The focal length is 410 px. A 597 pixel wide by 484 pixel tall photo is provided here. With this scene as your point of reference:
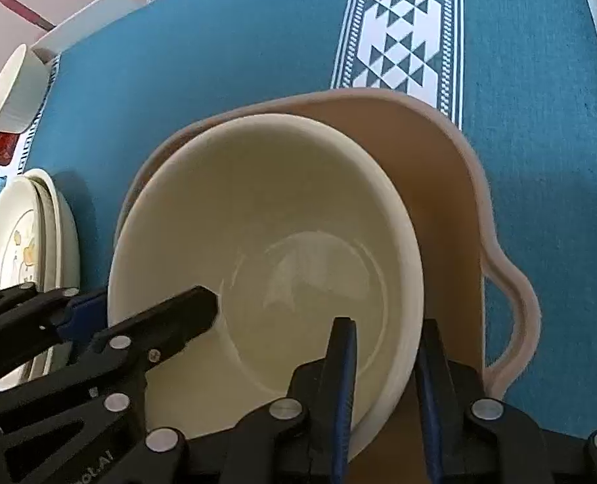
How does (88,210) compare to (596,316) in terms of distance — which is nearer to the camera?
(596,316)

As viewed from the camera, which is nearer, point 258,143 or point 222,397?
point 258,143

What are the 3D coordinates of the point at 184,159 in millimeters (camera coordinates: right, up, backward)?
(-38, 27, -128)

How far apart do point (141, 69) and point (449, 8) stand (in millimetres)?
239

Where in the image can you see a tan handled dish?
[446,189]

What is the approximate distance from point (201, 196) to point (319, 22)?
0.470 ft

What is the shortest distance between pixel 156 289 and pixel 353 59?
150 millimetres

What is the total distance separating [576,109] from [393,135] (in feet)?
0.30

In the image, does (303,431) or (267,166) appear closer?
(303,431)

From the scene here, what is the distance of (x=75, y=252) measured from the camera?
0.26 metres

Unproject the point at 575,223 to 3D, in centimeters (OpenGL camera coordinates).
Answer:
(10.9, 0.7, -13.3)

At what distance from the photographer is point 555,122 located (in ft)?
0.47

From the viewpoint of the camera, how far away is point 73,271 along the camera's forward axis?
25.6cm

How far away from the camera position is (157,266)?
146mm

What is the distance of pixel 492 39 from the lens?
0.16 metres

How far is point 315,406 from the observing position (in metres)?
0.08

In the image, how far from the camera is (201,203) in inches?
5.59

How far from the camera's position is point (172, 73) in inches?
10.61
